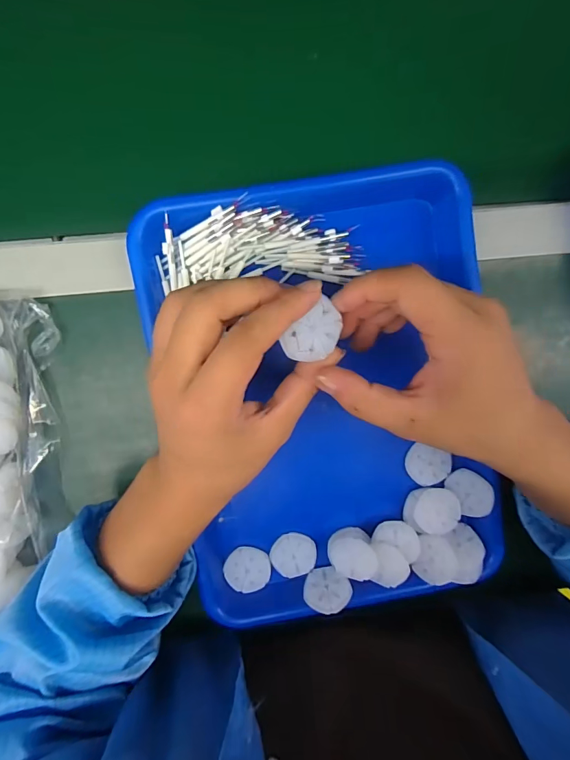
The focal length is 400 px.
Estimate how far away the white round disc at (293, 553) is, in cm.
33.5
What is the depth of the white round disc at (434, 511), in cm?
33.1
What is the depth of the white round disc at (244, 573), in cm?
33.4
